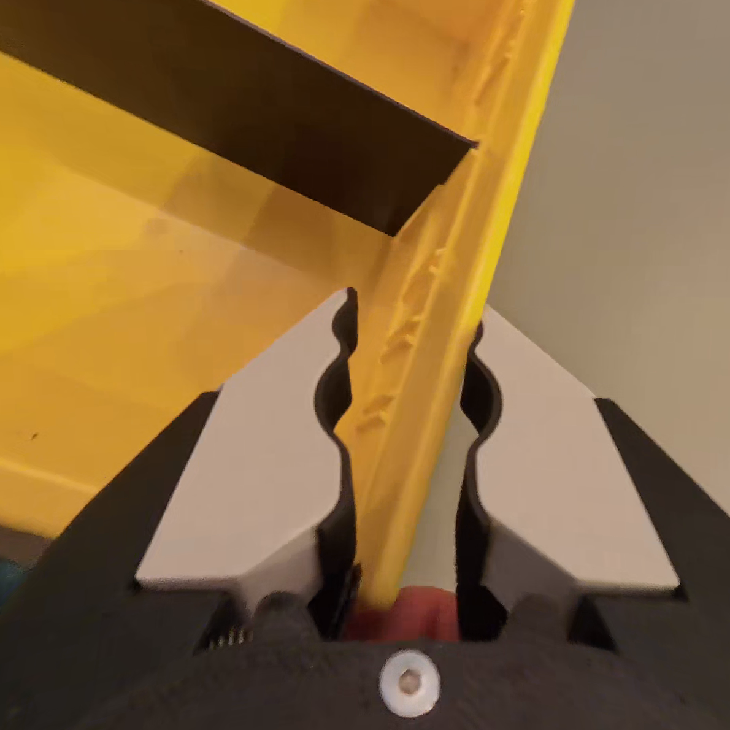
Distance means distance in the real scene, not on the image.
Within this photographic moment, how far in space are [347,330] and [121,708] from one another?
83mm

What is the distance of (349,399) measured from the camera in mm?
111

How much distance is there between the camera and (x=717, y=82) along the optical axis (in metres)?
0.311

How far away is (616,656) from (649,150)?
31.5 centimetres

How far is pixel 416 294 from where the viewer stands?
0.155m

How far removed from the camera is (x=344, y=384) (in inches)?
4.16

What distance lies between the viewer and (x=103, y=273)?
0.193m

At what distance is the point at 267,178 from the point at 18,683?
194 millimetres

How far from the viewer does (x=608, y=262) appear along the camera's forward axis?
0.836 ft

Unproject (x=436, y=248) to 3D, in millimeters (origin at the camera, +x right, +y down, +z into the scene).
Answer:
(23, -37, 153)

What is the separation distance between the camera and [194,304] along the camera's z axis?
19.7 centimetres

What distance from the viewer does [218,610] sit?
0.207 ft

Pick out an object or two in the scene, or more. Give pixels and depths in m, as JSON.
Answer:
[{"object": "black divider", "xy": [149, 61], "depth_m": 0.174}, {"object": "tabletop", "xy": [711, 265], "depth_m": 0.271}]

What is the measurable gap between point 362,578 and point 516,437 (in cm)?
5.2

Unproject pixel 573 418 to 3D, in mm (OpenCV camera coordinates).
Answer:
(38, 9, 86)
